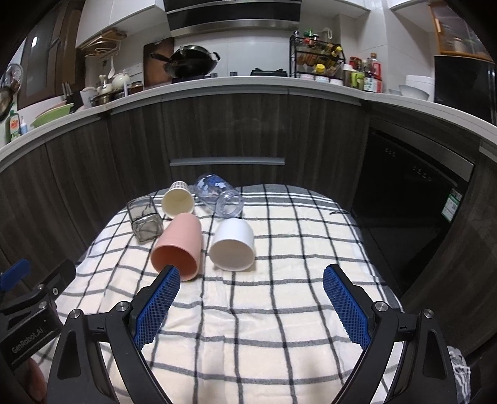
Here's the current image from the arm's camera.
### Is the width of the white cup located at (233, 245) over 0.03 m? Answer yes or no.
Yes

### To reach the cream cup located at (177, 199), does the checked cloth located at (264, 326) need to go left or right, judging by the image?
Left

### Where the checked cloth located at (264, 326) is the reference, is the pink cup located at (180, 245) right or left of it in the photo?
Left

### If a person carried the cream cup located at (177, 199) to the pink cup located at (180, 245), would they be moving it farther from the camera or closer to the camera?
Closer

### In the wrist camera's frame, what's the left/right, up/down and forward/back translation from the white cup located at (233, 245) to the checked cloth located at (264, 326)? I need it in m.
Right: 0.042 m / down: 0.099 m / back: 0.050 m

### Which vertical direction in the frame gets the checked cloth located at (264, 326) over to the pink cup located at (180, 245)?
Up

